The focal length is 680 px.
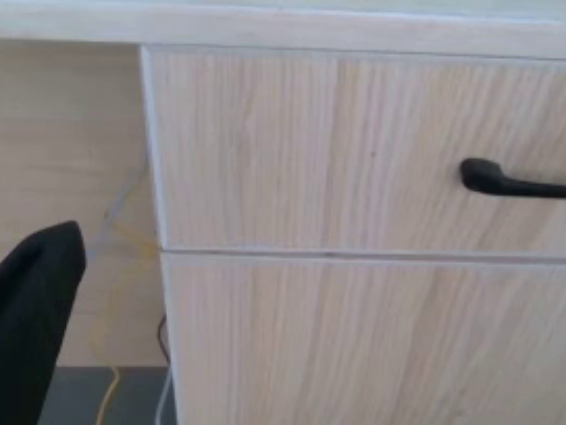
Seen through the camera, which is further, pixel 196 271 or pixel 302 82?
pixel 196 271

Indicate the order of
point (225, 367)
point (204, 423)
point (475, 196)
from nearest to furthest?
1. point (475, 196)
2. point (225, 367)
3. point (204, 423)

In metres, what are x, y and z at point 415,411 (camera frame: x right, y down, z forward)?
(0.107, 0.161, 0.535)

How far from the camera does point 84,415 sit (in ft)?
3.777

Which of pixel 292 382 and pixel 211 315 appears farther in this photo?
pixel 292 382

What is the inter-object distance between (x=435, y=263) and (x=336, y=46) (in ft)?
0.548

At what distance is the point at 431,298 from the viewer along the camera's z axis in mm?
440

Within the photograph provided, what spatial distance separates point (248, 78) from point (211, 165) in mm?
55

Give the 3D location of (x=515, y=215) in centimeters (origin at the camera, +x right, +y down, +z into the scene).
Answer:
(13.4, 0.2, 38.9)

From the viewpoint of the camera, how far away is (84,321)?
45.71 inches

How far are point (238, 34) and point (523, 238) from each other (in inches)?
8.37

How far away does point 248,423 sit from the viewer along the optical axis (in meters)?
0.543

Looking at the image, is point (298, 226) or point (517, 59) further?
point (298, 226)

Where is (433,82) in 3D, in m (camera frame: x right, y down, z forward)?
(0.071, -0.060, 0.321)

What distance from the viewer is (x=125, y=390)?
118.1 centimetres

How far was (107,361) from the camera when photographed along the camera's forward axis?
123.1cm

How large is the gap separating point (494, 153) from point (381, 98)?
7.2 cm

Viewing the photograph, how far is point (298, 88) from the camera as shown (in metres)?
0.320

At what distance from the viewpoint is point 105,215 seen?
99.6 cm

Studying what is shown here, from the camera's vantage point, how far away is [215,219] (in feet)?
1.238

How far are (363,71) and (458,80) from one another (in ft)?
0.150

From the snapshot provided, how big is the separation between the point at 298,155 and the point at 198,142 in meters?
0.050

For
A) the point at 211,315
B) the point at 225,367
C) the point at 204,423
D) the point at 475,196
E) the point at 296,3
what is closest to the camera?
the point at 296,3
